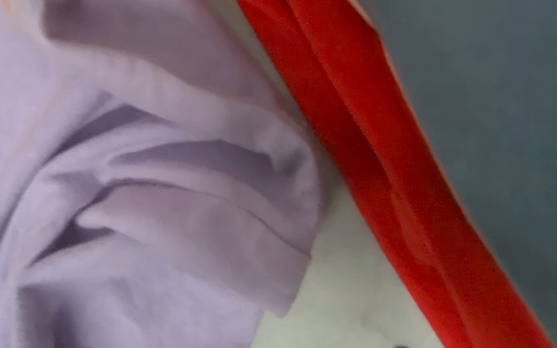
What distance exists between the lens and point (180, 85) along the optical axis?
126mm

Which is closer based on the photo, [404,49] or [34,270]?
[404,49]

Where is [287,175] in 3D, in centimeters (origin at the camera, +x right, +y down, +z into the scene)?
(0.2, 0.0, 14.1)

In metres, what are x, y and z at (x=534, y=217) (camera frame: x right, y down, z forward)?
(0.046, 0.007, 0.087)

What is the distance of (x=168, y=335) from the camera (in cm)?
16.2

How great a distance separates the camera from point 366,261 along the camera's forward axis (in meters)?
0.15

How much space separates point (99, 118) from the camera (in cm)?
15.5

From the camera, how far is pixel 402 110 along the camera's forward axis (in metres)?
0.12

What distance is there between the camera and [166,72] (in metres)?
0.13

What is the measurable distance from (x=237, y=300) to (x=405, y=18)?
0.10m

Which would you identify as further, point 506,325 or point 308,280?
point 308,280

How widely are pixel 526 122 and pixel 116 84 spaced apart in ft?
0.33

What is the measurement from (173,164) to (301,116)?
45mm

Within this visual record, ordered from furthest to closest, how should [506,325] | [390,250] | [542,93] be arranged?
[390,250], [506,325], [542,93]

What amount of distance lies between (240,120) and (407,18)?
57 mm

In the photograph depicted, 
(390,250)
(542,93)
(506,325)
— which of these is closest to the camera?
(542,93)

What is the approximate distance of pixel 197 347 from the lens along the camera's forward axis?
0.525 ft

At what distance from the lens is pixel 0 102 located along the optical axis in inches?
6.58

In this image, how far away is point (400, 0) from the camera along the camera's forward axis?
0.09m

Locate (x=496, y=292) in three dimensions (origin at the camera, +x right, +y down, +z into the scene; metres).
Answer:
(0.053, 0.026, 0.120)

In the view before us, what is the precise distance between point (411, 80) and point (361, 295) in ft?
0.26

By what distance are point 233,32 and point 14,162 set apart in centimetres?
9.3

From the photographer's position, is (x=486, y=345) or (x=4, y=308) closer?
(x=486, y=345)
